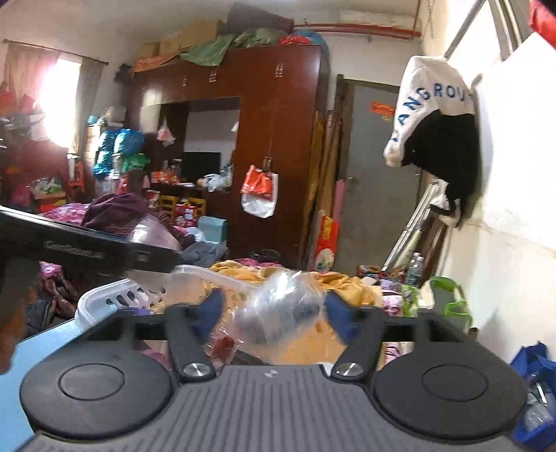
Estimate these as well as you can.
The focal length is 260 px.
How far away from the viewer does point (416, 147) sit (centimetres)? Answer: 97.7 centimetres
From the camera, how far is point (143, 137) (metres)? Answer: 2.907 metres
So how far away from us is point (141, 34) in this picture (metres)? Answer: 2.752 metres
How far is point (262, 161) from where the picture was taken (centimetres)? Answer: 246.0 centimetres
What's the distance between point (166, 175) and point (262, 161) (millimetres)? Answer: 1332 millimetres
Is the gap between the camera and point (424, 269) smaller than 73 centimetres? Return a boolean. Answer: False
